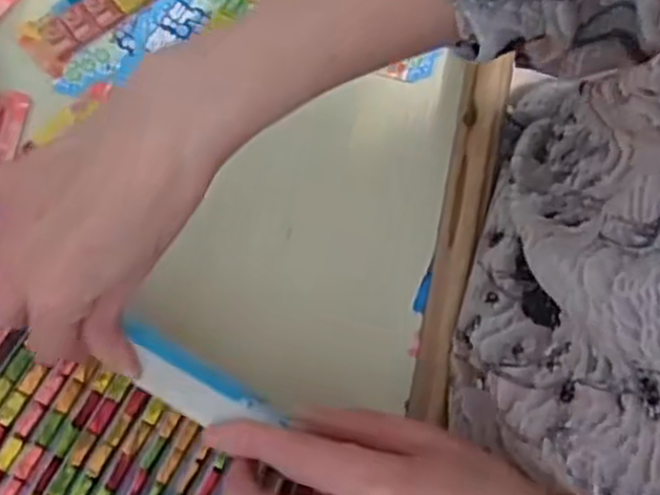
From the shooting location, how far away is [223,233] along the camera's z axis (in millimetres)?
445

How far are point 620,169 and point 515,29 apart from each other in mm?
106

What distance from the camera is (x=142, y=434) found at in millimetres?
396

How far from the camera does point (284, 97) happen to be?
30.5 cm

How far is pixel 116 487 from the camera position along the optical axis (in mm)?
389

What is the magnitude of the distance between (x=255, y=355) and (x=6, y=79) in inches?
9.30

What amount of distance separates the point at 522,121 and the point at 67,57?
296 millimetres

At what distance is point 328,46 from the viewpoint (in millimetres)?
309

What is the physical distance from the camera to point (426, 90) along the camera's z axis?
481 millimetres

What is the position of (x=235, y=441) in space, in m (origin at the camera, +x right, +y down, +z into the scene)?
(-0.041, 0.080, 0.345)

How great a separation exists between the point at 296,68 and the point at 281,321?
7.05 inches

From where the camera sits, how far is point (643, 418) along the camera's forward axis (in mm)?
319

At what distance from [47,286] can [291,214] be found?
0.19 metres

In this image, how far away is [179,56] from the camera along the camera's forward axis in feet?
0.97

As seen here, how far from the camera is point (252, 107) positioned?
299 millimetres

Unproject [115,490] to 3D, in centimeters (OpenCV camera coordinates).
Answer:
(-10.4, 11.3, 38.9)

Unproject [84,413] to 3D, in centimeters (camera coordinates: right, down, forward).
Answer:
(-12.3, 8.1, 39.7)
